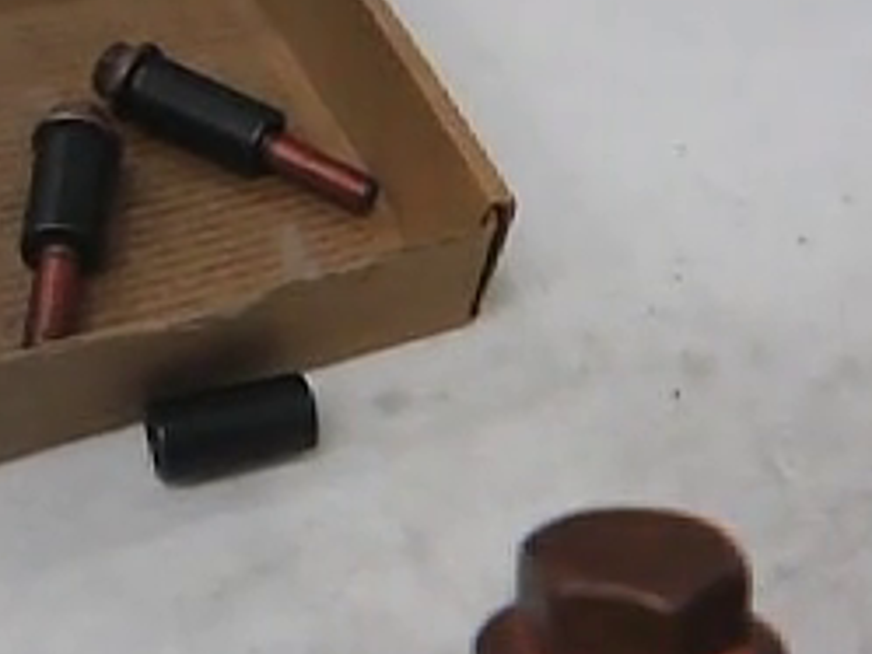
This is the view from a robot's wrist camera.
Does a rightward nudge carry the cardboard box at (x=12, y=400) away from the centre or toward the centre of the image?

toward the centre

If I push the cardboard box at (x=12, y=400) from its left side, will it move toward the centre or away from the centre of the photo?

toward the centre

